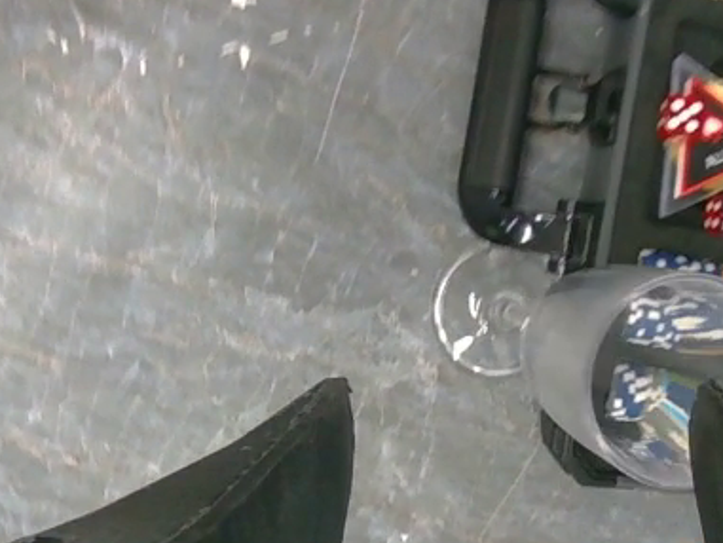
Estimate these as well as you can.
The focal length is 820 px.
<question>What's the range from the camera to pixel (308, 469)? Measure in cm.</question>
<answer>Its depth is about 11.7 centimetres.</answer>
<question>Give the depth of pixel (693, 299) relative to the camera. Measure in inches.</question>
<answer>Roughly 7.8 inches from the viewpoint.</answer>
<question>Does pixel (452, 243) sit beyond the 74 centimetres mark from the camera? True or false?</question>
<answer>False</answer>
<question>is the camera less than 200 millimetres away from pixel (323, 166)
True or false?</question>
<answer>False</answer>
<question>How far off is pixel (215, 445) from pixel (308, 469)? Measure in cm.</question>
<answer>Around 28.7 centimetres, point to point.</answer>
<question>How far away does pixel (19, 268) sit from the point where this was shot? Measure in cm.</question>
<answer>Around 38.5 centimetres.</answer>
